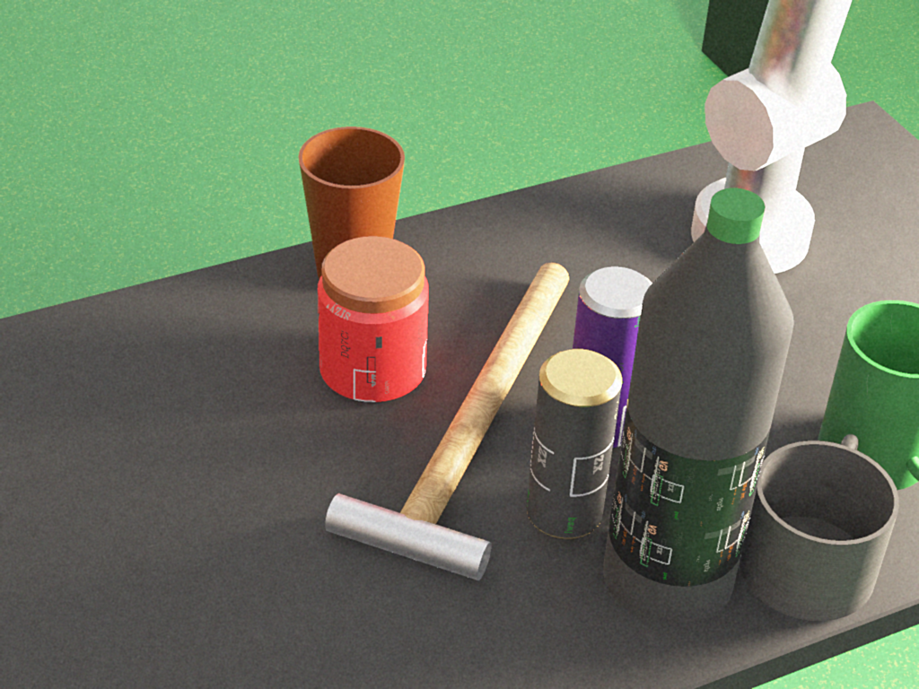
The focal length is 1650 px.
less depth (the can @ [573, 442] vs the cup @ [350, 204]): The can.
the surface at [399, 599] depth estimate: 1087 millimetres.
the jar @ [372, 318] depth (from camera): 1167 millimetres.
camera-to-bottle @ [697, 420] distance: 956 millimetres.
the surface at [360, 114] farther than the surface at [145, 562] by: 1614 millimetres.
